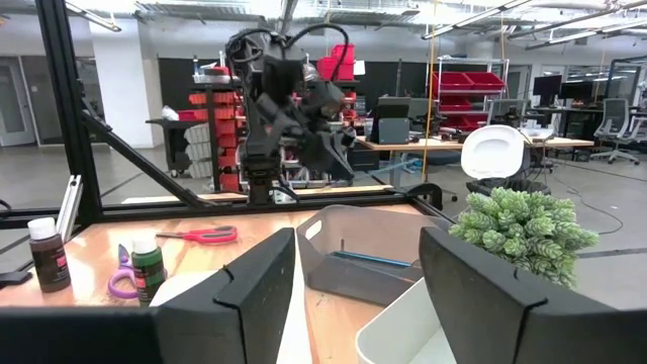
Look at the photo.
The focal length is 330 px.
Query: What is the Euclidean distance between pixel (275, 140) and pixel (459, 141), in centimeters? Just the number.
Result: 232.2
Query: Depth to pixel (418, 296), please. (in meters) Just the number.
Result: 0.323
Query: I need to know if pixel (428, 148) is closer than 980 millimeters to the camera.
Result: No
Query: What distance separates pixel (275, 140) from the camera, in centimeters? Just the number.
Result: 43.8
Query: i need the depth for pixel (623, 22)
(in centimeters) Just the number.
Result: 492.7
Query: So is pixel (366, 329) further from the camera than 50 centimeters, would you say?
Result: No
